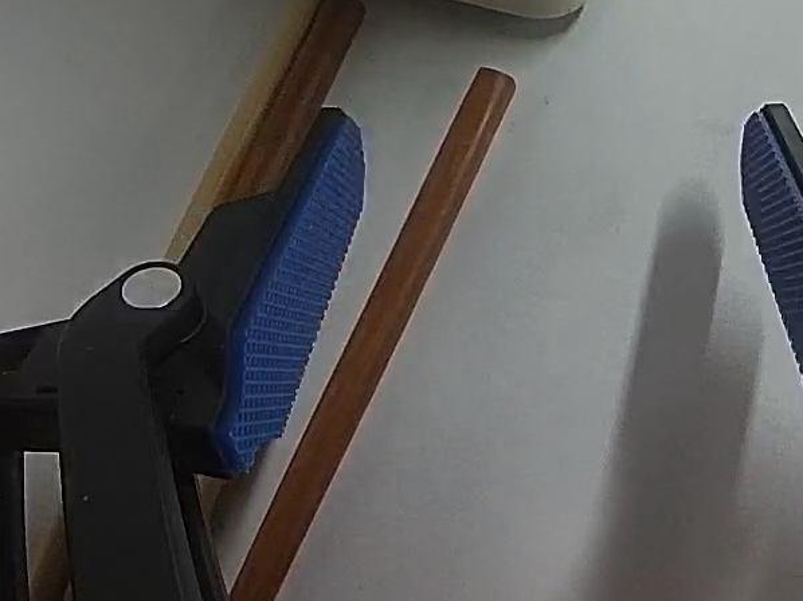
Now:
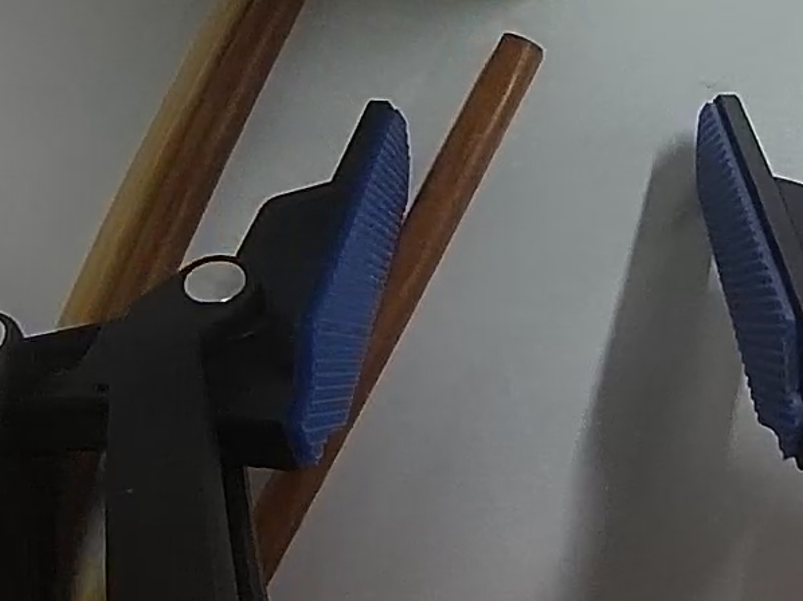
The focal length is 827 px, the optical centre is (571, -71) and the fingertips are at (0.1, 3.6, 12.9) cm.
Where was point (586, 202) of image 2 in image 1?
[609, 229]
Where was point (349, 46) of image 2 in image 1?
[388, 94]
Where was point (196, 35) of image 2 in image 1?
[245, 87]
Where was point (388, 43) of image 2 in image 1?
[424, 91]
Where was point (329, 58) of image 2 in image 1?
[369, 106]
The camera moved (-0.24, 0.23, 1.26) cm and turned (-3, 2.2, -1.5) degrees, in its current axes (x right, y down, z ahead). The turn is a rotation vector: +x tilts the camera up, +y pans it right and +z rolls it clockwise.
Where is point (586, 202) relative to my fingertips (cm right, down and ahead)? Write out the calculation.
Match in image 1: (609, 229)
Lens distortion: too large to triangulate
Estimated depth: about 12.3 cm
Right of the camera = (x - centre x) * depth / focal length = (586 - 571) * 12.3 / 827 = 0.2 cm
Down from the camera = (y - centre y) * depth / focal length = (202 - (-71)) * 12.3 / 827 = 4.1 cm
Offset = (right, down, depth) - fingertips = (0.2, 4.1, 12.3) - (0.1, 3.6, 12.9) = (0.1, 0.5, -0.6) cm
Between the fingers? yes
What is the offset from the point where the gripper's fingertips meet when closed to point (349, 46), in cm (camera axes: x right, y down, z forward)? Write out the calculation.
Match in image 1: (388, 94)
Lens distortion: small
Without the rotation = (388, 94) rotated by (3, -2.2, 1.5) degrees = (352, 45)
Shift in x = 352 - 349 = 3 px, too small to triangulate
Estimated depth: about 13.9 cm
Right of the camera: about -3.9 cm
Down from the camera: about 2.0 cm
Offset = (right, down, depth) - fingertips = (-3.9, 2.0, 13.9) - (0.1, 3.6, 12.9) = (-4.0, -1.6, 1.0) cm
Between the fingers? maybe
